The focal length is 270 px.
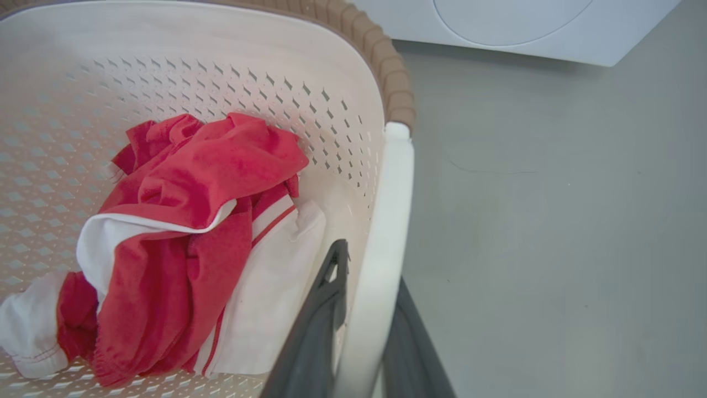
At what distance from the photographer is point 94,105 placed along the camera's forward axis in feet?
0.637

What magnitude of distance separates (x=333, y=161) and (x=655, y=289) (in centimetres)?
27.1

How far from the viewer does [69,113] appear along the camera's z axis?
0.620ft

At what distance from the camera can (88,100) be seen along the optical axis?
19.0cm

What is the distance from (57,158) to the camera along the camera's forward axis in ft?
0.640

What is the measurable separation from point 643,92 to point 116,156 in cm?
47.2

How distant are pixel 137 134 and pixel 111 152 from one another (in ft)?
0.109

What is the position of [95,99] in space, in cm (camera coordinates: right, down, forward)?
(-19.1, -9.0, 19.2)

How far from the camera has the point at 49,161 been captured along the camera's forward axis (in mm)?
193

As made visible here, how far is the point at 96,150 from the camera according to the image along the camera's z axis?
0.691ft

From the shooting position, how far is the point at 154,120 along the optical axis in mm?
213

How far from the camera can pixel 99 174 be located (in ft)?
0.704

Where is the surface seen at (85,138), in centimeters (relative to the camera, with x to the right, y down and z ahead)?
(-21.0, -6.4, 20.3)

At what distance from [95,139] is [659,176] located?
472 mm
